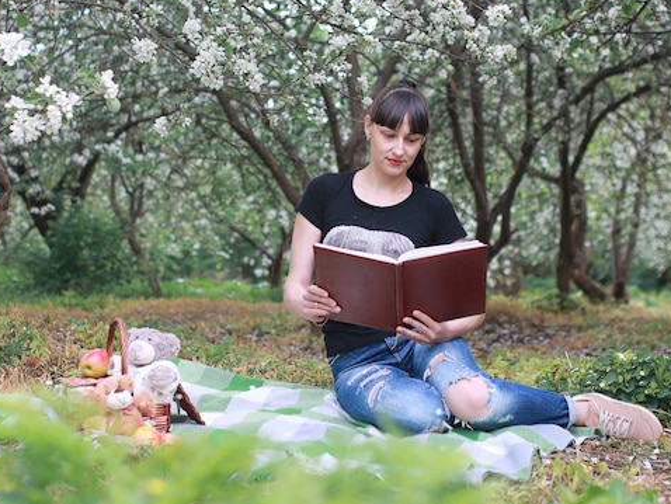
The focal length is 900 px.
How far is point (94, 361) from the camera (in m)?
3.03
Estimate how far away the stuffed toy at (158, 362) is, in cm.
309.2
